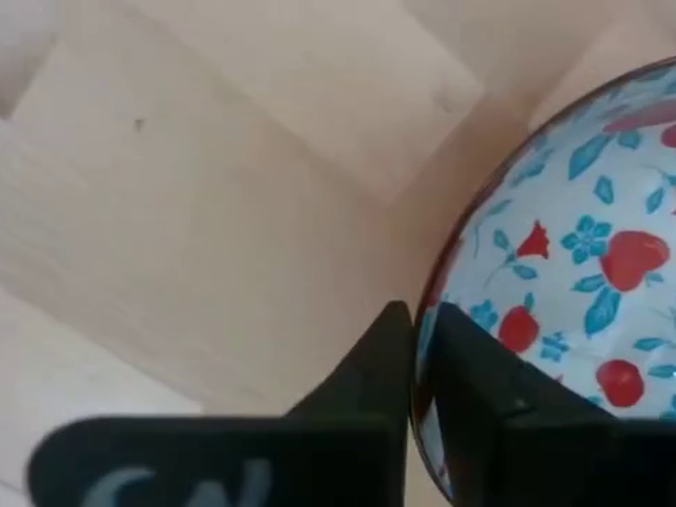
The spot at (27, 238) from the wooden table at (211, 168), distance? Use cm. 6.9 cm.
Let me know the depth of the wooden table at (211, 168). Use cm. 16.1 cm.
How far is it from the spot at (620, 175) over to the spot at (309, 178)? Use cm. 9.8 cm.
The floral mini bowl at (634, 268) is how far from the camera? Use cm. 13.4 cm.
If you measured from the camera, how much farther would the spot at (27, 238) be than the spot at (620, 175)? Use cm. 4.4 cm.
I want to know how far the spot at (355, 392) is from the camera. Use cm. 6.4 cm.
Is the spot at (106, 268) nearer to the camera than the spot at (609, 248), or the other way round? The spot at (609, 248).
